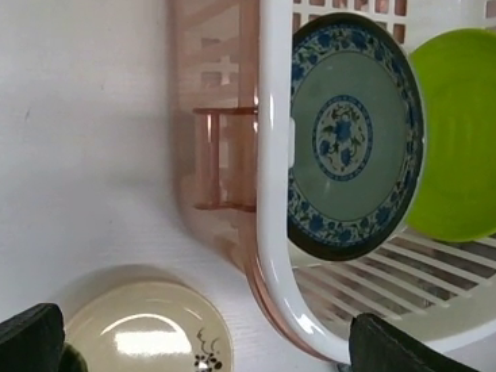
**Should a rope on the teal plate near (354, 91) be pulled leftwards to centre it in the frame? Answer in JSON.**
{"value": "yes"}

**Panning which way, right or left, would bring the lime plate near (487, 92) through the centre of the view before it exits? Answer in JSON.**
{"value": "right"}

